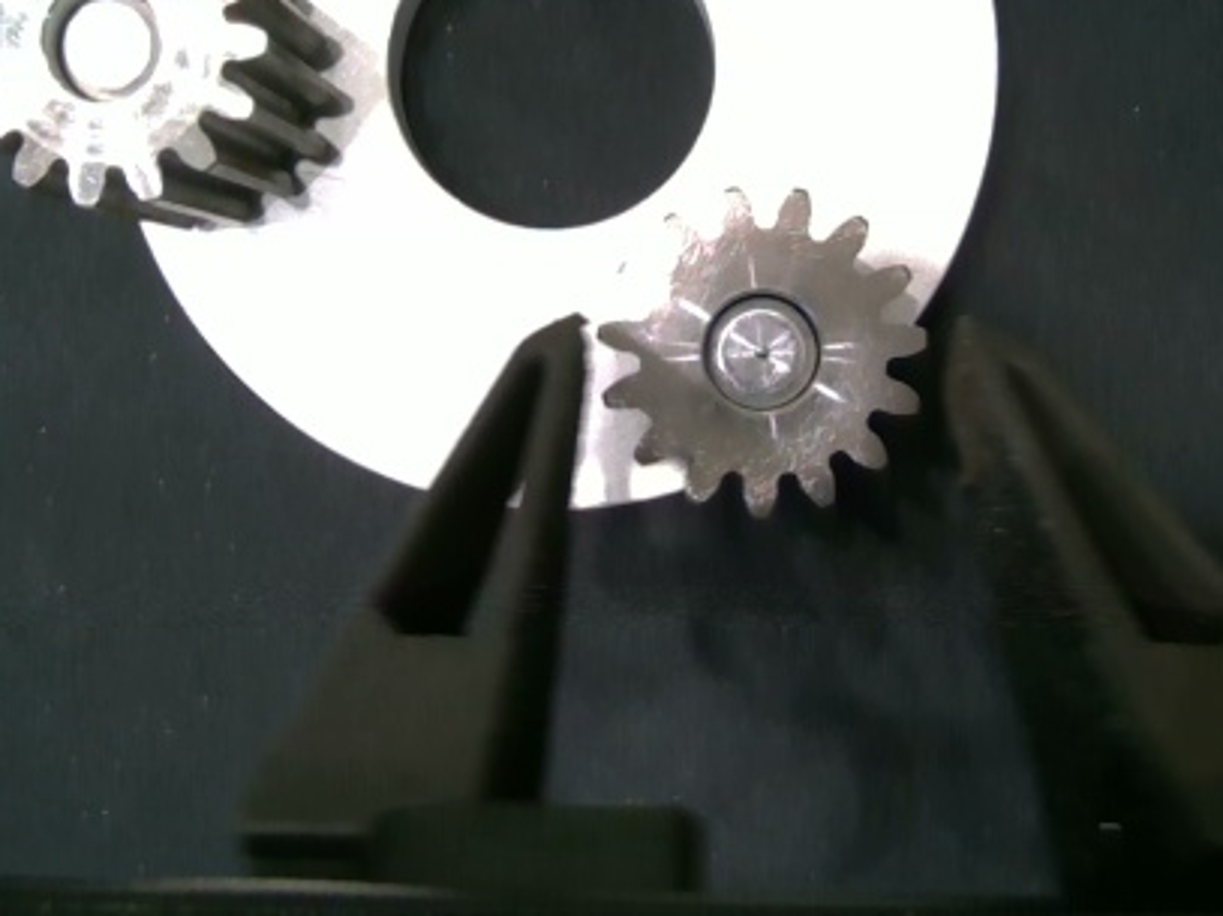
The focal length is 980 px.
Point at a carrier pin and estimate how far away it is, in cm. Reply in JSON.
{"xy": [764, 352], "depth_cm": 12.6}
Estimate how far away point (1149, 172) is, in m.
0.160
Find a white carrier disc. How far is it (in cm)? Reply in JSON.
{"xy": [911, 16], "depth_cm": 15.2}
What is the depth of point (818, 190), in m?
0.153
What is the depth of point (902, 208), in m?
0.153
